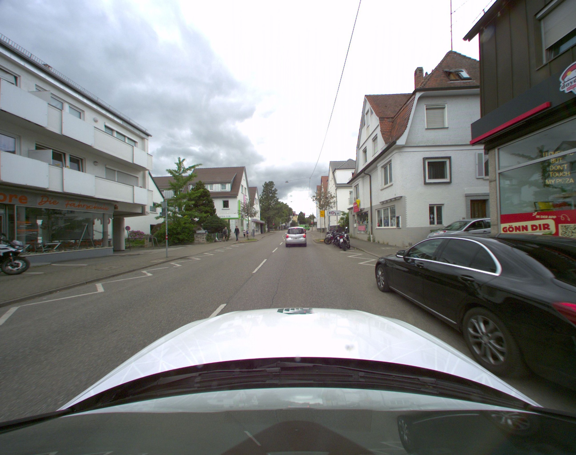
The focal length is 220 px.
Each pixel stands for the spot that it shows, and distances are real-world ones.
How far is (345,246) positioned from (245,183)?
102 ft

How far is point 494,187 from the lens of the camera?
6999 mm

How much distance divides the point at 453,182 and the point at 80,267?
19279 mm

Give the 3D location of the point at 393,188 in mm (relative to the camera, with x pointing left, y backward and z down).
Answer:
(-6437, -13740, -2354)

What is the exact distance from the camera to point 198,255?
13732 millimetres

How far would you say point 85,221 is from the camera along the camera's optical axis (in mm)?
13965

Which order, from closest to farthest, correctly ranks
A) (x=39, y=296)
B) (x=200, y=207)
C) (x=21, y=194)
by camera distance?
(x=39, y=296), (x=21, y=194), (x=200, y=207)

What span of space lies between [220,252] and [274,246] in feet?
14.9

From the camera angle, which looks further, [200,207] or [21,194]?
[200,207]

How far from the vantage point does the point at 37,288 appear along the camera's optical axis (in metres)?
5.96

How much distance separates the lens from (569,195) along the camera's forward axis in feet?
17.6

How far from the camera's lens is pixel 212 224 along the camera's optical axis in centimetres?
2648

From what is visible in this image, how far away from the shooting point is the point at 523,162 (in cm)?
675

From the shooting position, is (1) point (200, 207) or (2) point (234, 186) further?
(2) point (234, 186)

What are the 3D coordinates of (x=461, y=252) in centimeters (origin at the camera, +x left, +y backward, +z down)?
(-228, -290, 36)

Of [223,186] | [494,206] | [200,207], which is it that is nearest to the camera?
[494,206]

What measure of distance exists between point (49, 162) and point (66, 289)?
739 cm

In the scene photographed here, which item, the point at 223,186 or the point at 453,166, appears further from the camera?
the point at 223,186

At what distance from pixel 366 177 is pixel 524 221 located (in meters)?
14.1

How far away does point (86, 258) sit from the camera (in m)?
11.6

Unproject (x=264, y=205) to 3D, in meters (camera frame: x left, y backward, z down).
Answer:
(9.04, -71.60, -6.68)

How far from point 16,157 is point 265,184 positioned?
6879 centimetres

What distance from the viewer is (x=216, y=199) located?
34.9 metres
